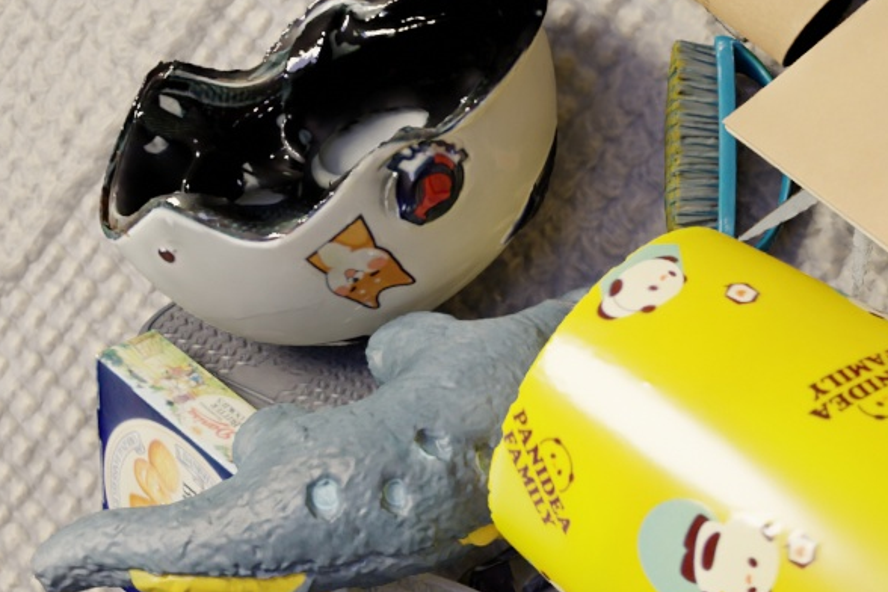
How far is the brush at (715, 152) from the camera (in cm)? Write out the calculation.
Edges: (724, 35), (706, 227)
Real size parallel to the image plane ~ 10.7 cm
Size in the image = sqrt((724 - 706)**2 + (227 - 35)**2) = 193 px
Focal length ~ 1390 px
Distance from the camera = focal length * real size / size in the image = 1390 * 10.7 / 193 = 77.1 cm
